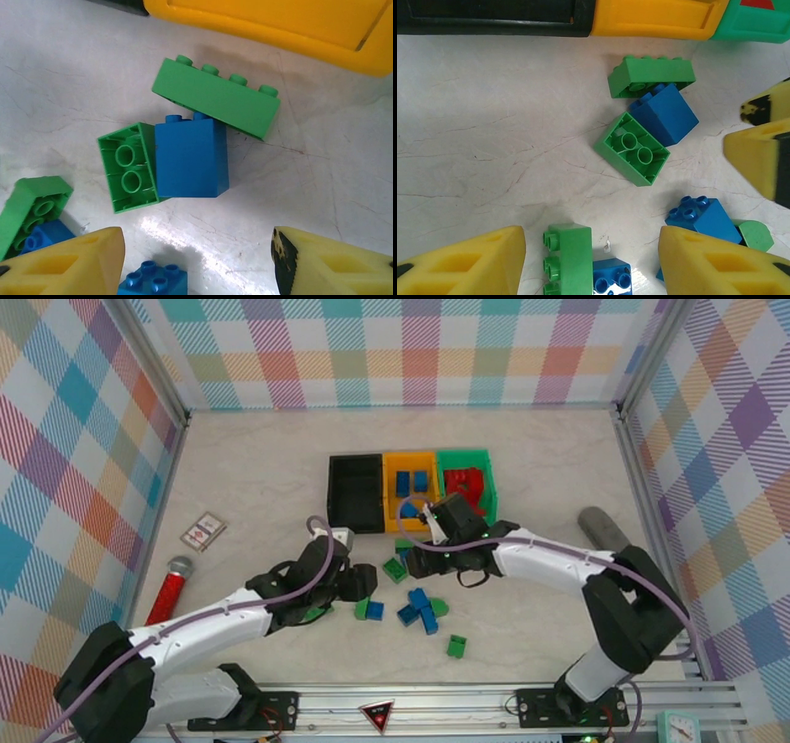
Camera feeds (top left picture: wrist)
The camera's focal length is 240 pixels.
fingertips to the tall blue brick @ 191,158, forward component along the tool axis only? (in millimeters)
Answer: ~38mm
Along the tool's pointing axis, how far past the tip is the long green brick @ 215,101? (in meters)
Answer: ~0.05m
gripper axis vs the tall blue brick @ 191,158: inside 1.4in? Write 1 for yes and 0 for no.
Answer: 1
